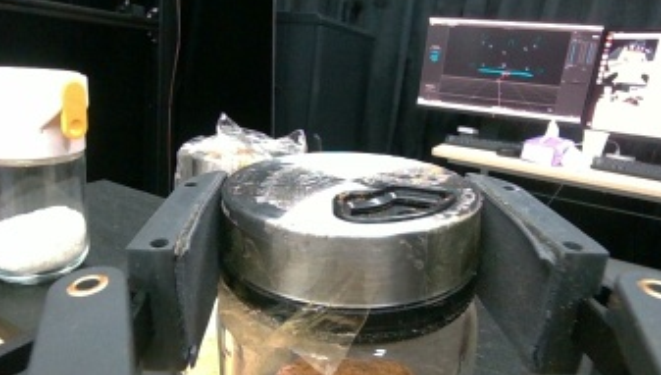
From the viewpoint of this shot, is point (85, 57) under 3 m away?
yep

what is distance between point (30, 319) and point (265, 120)
(Unit: metres)
1.34 m

What distance is there between point (85, 57) and point (199, 46) in metres?
0.38 m

Depth to point (265, 120), please. (Unit: metres)
1.52 m

How far into the scene is point (601, 370), counting from the camera in metres?
0.07 m

I need the actual distance from point (601, 370) to point (338, 65), not the on-screen one. (Unit: metres)
1.72 m

How far does point (199, 46) lie from the point of view of this shot in metres?
1.46 m

How far from the camera would you say point (338, 65) is in metres?
1.71 m

